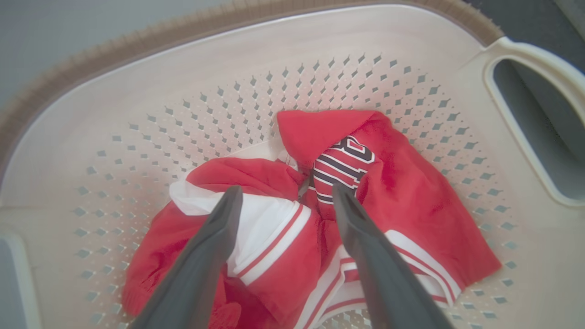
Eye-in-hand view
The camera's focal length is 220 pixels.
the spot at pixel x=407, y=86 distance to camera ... 179 millimeters
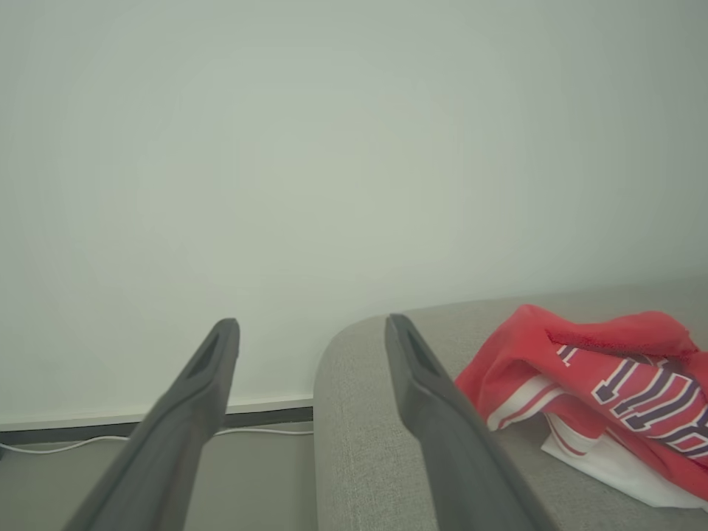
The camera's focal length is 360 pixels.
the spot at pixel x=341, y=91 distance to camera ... 542 millimeters
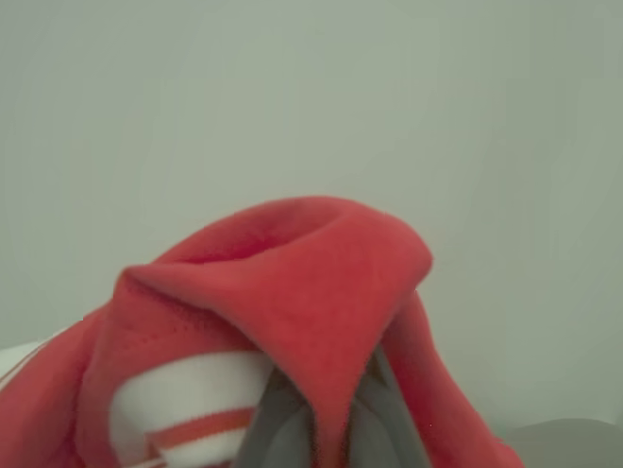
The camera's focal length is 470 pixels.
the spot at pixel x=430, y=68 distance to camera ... 566 millimeters
